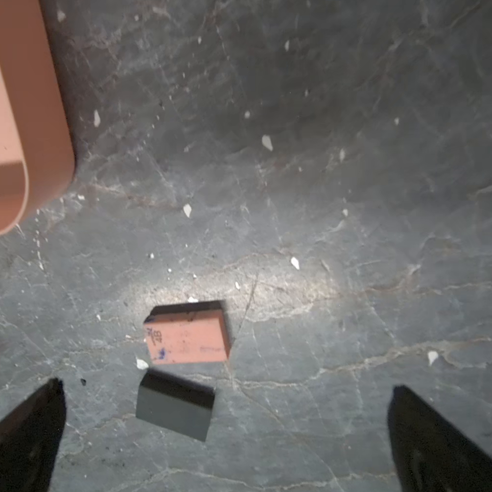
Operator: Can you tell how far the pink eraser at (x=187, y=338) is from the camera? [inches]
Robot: About 7.0 in from the camera.
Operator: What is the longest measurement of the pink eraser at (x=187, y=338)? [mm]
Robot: Maybe 47 mm.
